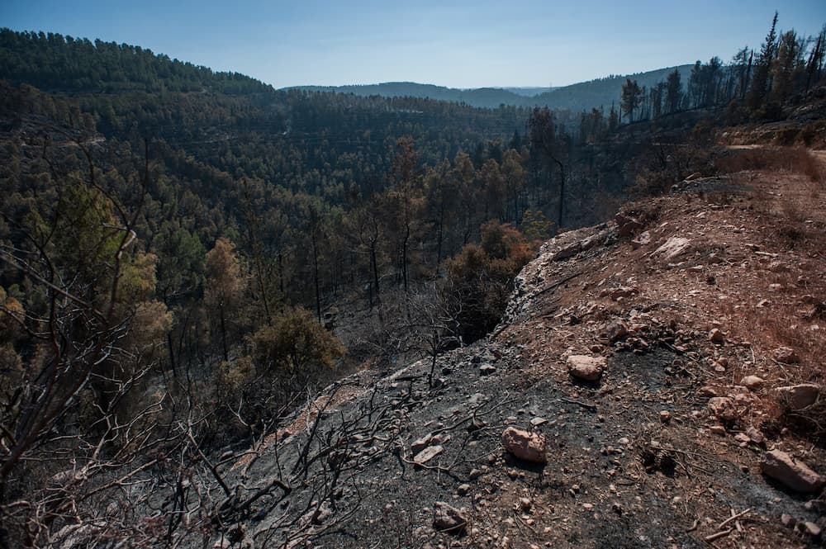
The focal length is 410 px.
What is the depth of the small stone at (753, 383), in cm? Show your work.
Opposite edges: (741, 379), (763, 386)
True size ~ 24.3 cm
Size in the image = sqrt((763 - 741)**2 + (386 - 379)**2) = 23 px
Distance = focal length * true size / size in the image = 410 * 24.3 / 23 = 433.2 cm
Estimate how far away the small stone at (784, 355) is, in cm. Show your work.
Opposite edges: (772, 354), (799, 357)
True size ~ 29.2 cm
Size in the image = sqrt((799 - 772)**2 + (357 - 354)**2) = 27 px
Distance = focal length * true size / size in the image = 410 * 29.2 / 27 = 443.4 cm
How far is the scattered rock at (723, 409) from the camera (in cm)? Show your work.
Opposite edges: (708, 407), (735, 407)
True size ~ 28.8 cm
Size in the image = 735 - 708 = 27 px
Distance = focal length * true size / size in the image = 410 * 28.8 / 27 = 437.3 cm
